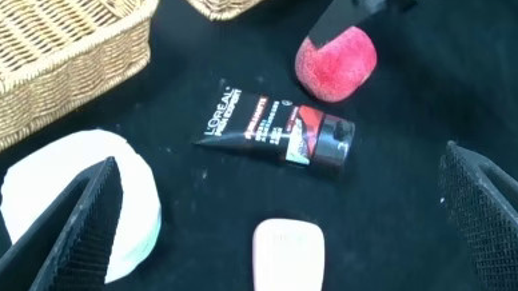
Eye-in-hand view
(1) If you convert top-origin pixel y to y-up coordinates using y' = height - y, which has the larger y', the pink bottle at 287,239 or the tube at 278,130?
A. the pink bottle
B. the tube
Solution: B.
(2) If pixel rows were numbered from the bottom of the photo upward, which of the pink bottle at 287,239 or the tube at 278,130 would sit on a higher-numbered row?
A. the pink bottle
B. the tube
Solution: B.
